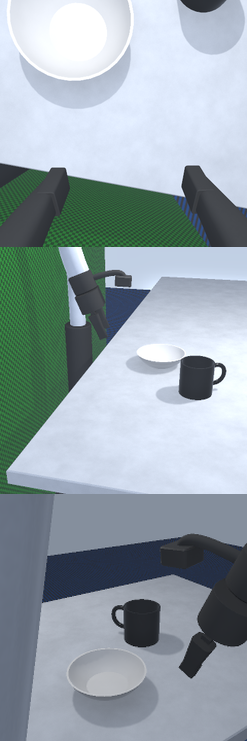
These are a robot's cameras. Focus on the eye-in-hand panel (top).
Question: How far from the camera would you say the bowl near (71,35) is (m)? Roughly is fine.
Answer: 0.21 meters.

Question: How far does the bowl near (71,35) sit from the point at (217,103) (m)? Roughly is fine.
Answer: 0.21 meters.

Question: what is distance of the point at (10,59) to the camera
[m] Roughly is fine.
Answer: 0.21 meters.

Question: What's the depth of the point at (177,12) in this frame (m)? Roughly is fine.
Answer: 0.22 meters.

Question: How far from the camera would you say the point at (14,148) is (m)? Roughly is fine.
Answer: 0.22 meters.

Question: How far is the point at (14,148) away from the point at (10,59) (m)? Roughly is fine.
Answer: 0.11 meters.

